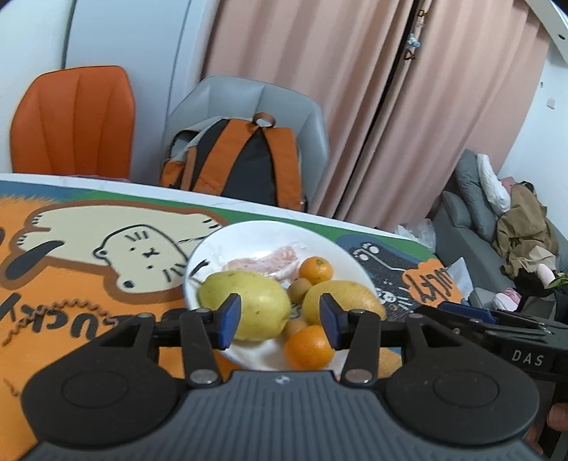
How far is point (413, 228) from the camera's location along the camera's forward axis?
1.96 meters

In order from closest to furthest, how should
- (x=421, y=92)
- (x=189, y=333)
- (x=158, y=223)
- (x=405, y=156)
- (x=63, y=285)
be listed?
(x=189, y=333) < (x=63, y=285) < (x=158, y=223) < (x=421, y=92) < (x=405, y=156)

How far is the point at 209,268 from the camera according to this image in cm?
24.9

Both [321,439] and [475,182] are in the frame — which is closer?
[321,439]

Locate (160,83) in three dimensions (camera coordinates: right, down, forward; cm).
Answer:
(-42.6, -54.0, 74.9)

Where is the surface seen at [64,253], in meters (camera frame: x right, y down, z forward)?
(-0.262, 0.021, 0.238)

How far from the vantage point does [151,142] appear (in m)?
0.87

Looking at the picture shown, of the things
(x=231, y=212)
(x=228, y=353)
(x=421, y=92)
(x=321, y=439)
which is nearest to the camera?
(x=321, y=439)

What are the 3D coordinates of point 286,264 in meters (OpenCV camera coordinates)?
(0.006, 0.033, 0.299)

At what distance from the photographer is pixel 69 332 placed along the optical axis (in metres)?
0.17

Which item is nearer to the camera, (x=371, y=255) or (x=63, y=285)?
(x=63, y=285)

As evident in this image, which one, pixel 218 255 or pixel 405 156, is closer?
pixel 218 255

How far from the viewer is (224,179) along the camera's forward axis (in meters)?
0.60

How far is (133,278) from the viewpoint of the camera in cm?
25.1

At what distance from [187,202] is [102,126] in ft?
2.05

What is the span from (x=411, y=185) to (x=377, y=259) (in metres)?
1.55

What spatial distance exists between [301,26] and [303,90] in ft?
1.21

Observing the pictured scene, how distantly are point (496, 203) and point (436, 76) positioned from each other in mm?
1018

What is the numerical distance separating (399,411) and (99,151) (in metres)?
0.99

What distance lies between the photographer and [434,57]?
109.7cm

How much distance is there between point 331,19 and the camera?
1.00m

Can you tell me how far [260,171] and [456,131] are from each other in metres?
1.63

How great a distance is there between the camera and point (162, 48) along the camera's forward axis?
2.199ft
